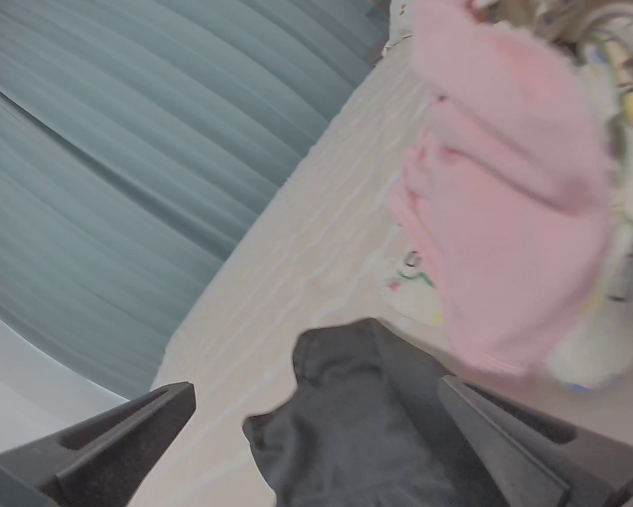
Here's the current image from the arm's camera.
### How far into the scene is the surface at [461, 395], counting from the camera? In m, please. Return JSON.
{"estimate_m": 0.075}

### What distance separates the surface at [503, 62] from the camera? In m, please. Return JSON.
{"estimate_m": 0.064}

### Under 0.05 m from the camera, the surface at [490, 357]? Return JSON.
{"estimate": false}

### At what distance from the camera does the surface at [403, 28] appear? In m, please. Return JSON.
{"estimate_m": 0.688}

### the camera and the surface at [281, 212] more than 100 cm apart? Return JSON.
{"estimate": false}

